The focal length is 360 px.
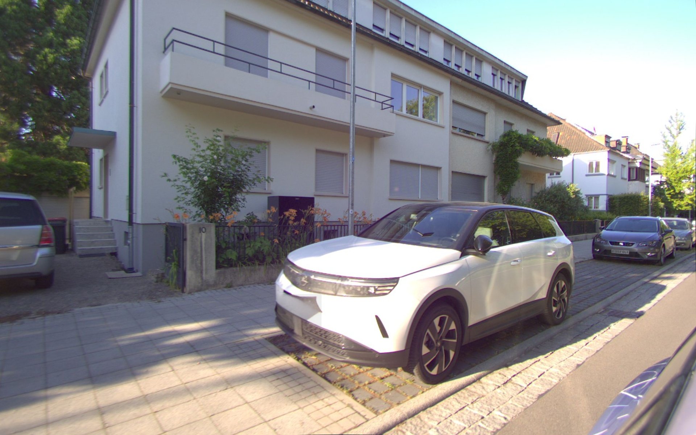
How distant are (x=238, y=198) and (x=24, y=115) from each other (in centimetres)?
2026

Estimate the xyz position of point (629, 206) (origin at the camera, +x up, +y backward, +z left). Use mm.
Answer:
(554, -28386, -22555)

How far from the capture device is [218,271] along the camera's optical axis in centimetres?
636

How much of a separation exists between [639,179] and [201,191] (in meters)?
44.6

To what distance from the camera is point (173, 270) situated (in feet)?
20.2

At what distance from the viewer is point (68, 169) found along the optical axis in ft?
54.2

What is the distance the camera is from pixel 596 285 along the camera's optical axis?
294 inches

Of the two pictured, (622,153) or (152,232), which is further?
(622,153)

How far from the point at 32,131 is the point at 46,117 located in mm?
2029

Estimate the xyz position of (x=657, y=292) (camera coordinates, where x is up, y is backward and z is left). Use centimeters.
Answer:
(-149, -706, -617)

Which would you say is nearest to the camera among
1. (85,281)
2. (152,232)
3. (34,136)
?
(85,281)

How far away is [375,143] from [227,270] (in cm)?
771

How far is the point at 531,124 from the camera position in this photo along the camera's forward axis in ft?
70.6

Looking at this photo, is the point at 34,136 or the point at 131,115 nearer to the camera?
the point at 131,115

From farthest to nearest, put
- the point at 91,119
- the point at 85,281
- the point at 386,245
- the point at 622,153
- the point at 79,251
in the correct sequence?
the point at 622,153 → the point at 91,119 → the point at 79,251 → the point at 85,281 → the point at 386,245

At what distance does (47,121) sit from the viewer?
2040 cm

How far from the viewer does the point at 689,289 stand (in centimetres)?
722

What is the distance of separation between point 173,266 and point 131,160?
11.8 feet

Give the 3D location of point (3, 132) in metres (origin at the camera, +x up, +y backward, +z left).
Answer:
(4.22, -19.60, 18.51)

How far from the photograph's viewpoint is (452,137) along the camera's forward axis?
52.6 feet

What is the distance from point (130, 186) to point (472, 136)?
1441cm

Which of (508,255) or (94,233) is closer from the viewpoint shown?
(508,255)

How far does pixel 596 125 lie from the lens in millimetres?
44040
